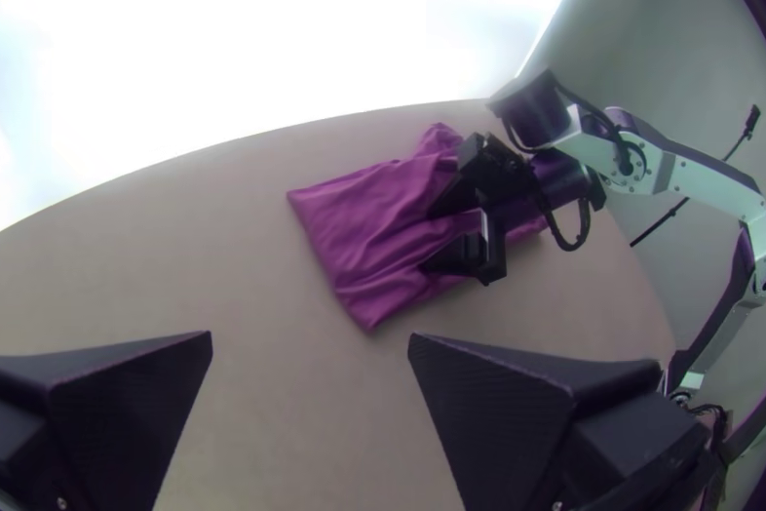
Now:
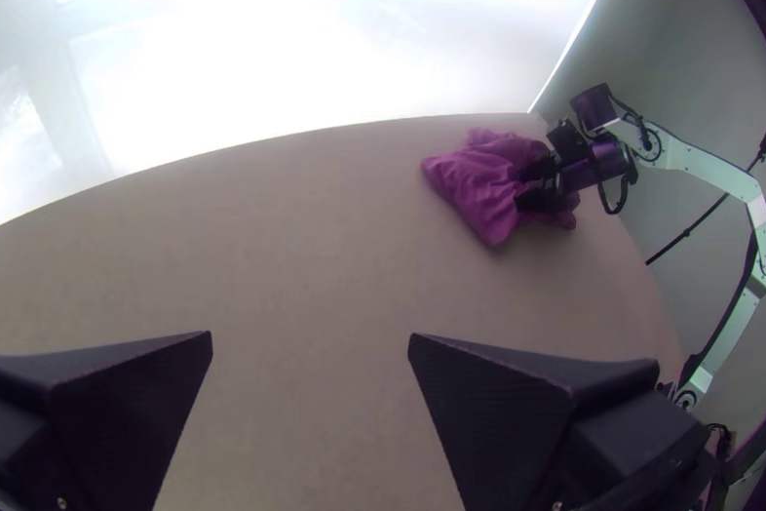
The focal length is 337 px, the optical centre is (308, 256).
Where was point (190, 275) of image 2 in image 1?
[143, 292]
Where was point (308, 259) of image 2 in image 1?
[262, 269]
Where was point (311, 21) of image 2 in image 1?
[267, 17]
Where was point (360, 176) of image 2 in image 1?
[318, 177]
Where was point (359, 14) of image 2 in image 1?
[318, 6]
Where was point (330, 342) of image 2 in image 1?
[288, 356]
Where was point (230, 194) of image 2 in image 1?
[182, 204]
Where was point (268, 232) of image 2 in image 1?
[221, 242]
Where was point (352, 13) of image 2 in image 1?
[310, 5]
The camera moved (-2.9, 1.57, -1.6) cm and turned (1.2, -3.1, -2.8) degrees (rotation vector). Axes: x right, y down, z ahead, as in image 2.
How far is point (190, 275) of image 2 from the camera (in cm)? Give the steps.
Same point in image 1: (143, 292)
Lens distortion: too large to triangulate
Estimated depth ≈ 33.8 cm
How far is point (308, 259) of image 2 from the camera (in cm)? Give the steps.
Same point in image 1: (262, 269)
Lens distortion: small
Corrected for the turn = (262, 269) rotated by (-1.2, 3.1, 2.8) degrees = (280, 274)
Parallax in x = 280 - 308 = -28 px
Pixels from centre = 280 - 308 = -28 px
Depth = (focal length · move right - pixels from centre · move ahead) / parallax = (337 · (-2.9) - (-28) · (-1.6)) / (-28) = (-977.3 - 44.8) / (-28) = -1022.1 / (-28) = 36.5 cm
